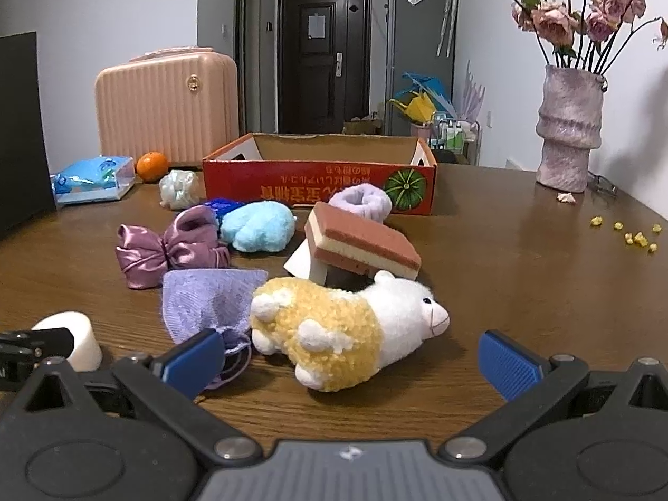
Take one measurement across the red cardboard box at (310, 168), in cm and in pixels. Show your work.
Actual size ~ 32.4 cm
Endpoints: (202, 161), (435, 177)
Apparent size = sqrt((435 - 202)**2 + (177 - 161)**2) = 234 px
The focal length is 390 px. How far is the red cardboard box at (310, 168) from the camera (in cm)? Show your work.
Depth = focal length * actual size / apparent size = 390 * 32.4 / 234 = 54.0 cm
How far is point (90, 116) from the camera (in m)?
2.788
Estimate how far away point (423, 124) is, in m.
2.689
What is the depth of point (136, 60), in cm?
70.1
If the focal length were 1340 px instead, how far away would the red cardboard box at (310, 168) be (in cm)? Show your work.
Depth = focal length * actual size / apparent size = 1340 * 32.4 / 234 = 185.5 cm
